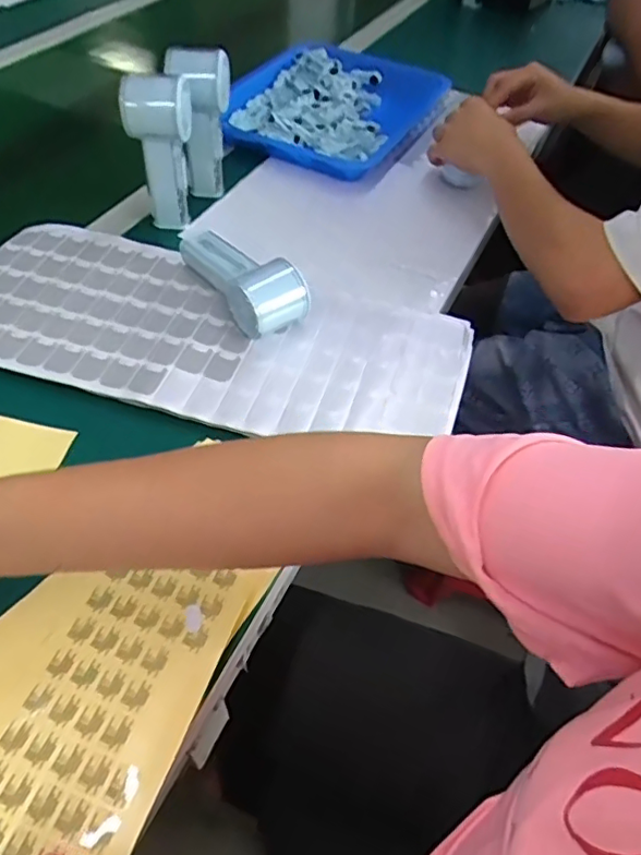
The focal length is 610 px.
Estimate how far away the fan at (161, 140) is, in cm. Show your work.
Opposite edges: (158, 75), (158, 228)
True span ~ 15.6 cm
Apparent span = 228 - 75 = 153 px
Distance = focal length * true span / apparent span = 610 * 15.6 / 153 = 62.2 cm
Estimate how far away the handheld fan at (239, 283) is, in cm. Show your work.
Opposite edges: (204, 230), (285, 328)
True span ~ 11.8 cm
Apparent span = sqrt((285 - 204)**2 + (328 - 230)**2) = 127 px
Distance = focal length * true span / apparent span = 610 * 11.8 / 127 = 56.7 cm
